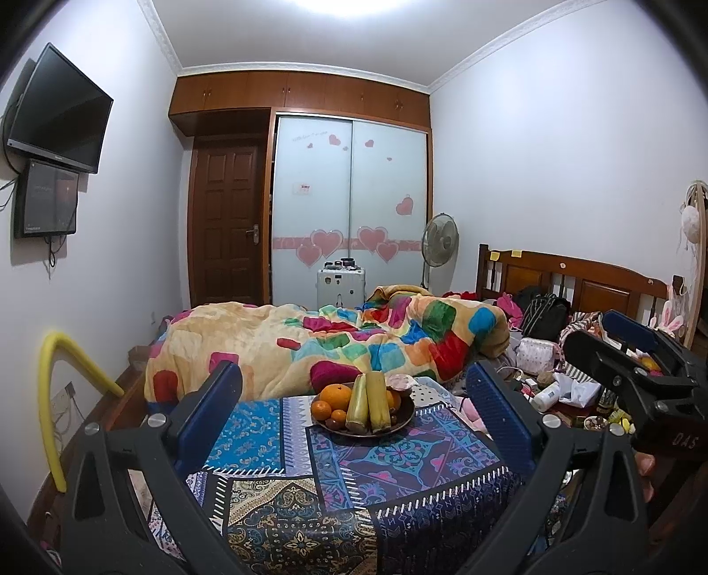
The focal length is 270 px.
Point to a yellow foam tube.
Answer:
(44,398)

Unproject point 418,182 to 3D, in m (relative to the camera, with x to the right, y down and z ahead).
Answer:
(0.610, -0.989, 2.447)

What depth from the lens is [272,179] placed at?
2.121 m

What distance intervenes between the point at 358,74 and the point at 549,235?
219.1cm

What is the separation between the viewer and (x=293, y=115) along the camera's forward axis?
2044 mm

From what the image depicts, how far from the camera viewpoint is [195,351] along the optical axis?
2.427ft

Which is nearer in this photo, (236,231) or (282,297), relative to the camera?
(282,297)

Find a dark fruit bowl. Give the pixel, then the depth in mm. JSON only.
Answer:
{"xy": [400, 425], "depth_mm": 417}

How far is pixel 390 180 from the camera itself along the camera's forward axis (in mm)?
2374

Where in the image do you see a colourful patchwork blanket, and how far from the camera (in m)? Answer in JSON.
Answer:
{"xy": [336, 341], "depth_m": 0.961}

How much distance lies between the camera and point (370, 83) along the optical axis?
2.116m

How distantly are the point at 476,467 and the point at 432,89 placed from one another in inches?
119.79

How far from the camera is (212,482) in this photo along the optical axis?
267 mm

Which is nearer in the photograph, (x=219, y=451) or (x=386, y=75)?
(x=219, y=451)

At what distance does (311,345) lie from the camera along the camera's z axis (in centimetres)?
81.8

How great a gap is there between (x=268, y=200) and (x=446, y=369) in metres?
1.913

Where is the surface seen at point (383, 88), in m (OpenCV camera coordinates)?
(0.284, -1.945, 2.160)

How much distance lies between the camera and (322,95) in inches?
80.05

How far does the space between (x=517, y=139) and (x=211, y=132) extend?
2.843 m

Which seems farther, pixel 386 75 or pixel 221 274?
pixel 221 274
